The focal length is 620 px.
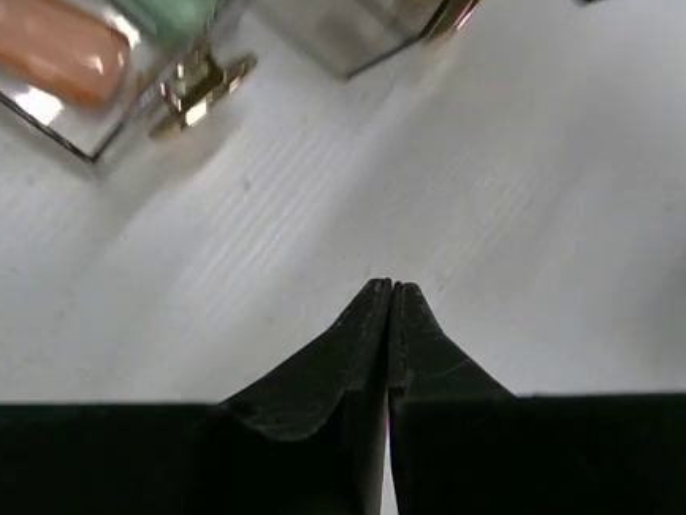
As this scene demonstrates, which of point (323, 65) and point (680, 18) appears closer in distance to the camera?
point (323, 65)

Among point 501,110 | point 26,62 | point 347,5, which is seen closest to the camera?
point 26,62

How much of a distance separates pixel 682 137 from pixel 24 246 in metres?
0.296

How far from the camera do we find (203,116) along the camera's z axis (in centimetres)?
22.6

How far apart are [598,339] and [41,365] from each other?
0.229 m

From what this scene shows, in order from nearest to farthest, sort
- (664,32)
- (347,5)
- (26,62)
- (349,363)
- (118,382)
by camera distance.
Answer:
(349,363) < (26,62) < (118,382) < (347,5) < (664,32)

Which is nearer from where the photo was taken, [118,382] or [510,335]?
[118,382]

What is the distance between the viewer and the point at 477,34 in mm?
261

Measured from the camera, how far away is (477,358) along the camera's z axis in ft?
0.869

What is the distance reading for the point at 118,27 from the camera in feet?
0.712

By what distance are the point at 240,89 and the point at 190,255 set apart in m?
0.063

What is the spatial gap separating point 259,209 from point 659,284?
20.2 cm

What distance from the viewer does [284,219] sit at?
237 mm

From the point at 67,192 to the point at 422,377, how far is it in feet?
0.554

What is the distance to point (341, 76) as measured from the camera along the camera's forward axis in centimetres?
24.2

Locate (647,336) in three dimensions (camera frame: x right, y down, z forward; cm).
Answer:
(15.1, 4.0, 29.5)

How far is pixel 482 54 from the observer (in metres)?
0.262

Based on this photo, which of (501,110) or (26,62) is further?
(501,110)

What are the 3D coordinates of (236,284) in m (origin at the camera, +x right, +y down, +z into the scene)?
(-0.038, 0.010, 0.233)

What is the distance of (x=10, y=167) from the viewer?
0.686 feet

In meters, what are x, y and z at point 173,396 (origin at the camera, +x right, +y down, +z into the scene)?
(-0.059, 0.049, 0.227)

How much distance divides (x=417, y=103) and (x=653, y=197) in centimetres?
13.5

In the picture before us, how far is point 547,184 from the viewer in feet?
0.898
